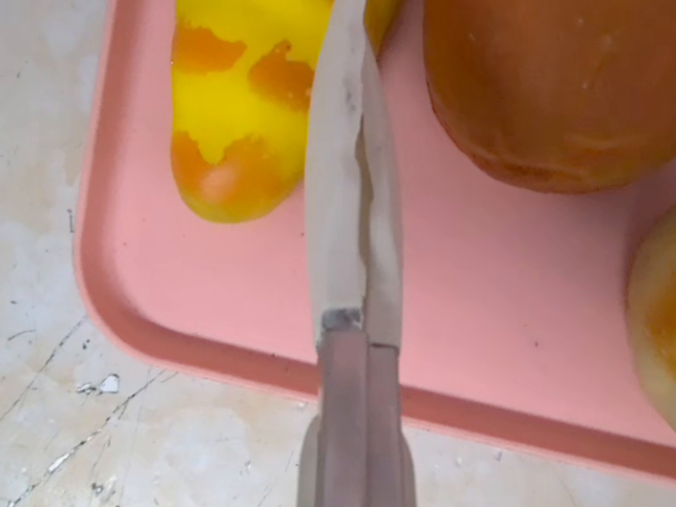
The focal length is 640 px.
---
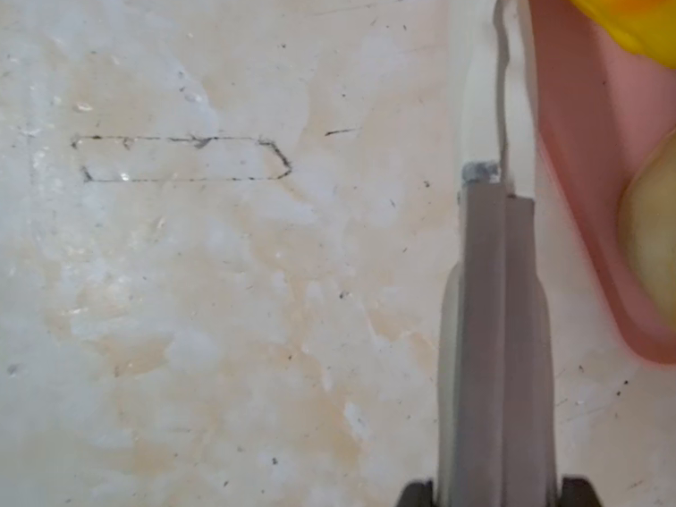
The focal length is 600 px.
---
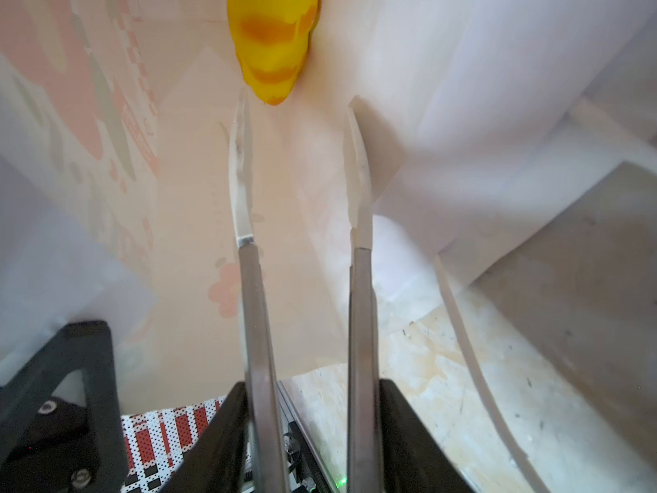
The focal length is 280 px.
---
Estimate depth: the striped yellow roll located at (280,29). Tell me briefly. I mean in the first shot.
About 187 mm from the camera.

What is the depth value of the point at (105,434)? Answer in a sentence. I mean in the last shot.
Its depth is about 113 mm.

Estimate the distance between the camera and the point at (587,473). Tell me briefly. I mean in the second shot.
247 mm from the camera.

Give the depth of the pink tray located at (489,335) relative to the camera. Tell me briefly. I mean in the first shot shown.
About 213 mm from the camera.

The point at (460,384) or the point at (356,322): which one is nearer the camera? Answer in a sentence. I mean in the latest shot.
That would be the point at (356,322).

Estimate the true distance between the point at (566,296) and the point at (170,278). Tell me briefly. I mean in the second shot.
134 mm

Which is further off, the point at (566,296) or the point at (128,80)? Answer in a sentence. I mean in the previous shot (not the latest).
It's the point at (566,296).

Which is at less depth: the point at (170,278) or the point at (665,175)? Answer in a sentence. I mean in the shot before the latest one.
The point at (665,175) is nearer the lens.

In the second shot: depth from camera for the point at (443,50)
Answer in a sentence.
The camera is 179 mm from the point at (443,50).

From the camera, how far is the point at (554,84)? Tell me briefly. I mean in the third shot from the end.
Looks like 174 mm.

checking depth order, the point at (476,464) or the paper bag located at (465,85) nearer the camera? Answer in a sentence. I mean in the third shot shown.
The paper bag located at (465,85) is the nearer one.

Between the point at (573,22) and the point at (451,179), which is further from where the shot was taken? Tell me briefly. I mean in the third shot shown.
Probably the point at (451,179).

